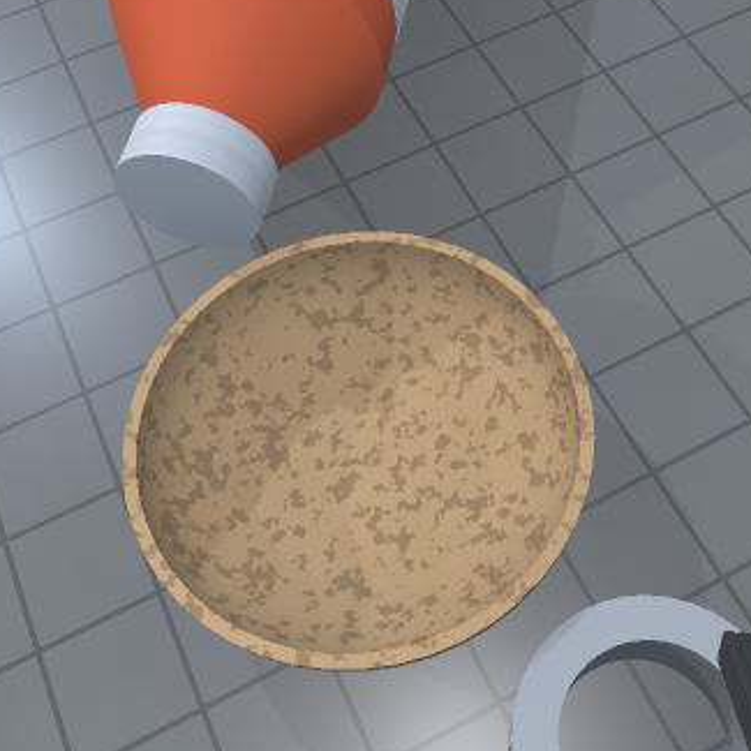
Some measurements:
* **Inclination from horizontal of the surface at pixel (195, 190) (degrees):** 90
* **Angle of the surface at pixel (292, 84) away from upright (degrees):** 24
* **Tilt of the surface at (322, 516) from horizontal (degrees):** 0
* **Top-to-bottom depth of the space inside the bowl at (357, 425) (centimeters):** 2.1
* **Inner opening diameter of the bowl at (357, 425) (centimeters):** 8.2
